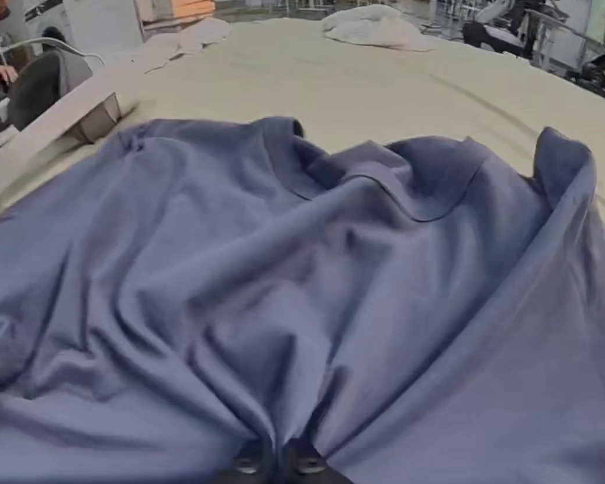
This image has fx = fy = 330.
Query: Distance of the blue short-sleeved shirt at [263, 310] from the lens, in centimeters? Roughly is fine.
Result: I'd estimate 13cm.
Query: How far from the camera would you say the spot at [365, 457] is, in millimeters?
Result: It's roughly 95mm from the lens.
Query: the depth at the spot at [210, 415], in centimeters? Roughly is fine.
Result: The depth is 10cm.
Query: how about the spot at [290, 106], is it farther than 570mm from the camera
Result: No.
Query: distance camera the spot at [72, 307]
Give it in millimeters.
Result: 131mm.
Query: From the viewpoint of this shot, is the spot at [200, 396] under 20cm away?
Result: Yes.
